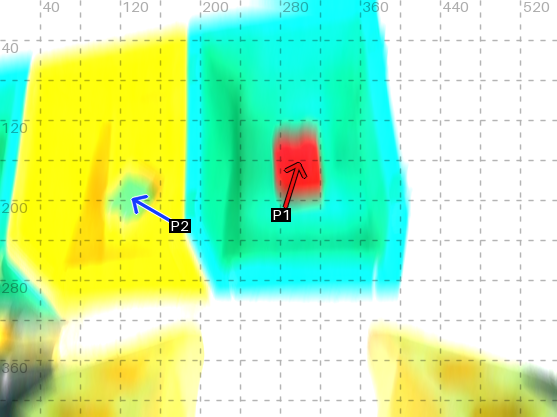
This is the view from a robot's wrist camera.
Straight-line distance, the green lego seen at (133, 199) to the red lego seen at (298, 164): 13.8 cm.
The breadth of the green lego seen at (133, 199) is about 3.5 cm.
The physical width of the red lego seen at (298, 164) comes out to 3.1 cm.
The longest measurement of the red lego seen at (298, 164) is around 4.8 cm.
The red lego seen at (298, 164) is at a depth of 23.4 cm.
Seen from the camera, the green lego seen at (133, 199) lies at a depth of 27.3 cm.
